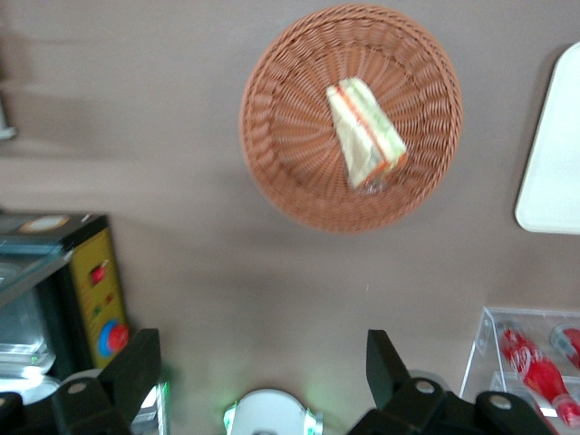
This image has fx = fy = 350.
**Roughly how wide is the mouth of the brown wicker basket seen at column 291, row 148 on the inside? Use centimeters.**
27.8

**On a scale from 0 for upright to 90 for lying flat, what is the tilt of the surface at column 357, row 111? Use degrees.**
40

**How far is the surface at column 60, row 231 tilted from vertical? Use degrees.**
1

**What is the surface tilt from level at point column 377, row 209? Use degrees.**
47

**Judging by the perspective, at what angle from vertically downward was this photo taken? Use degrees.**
19

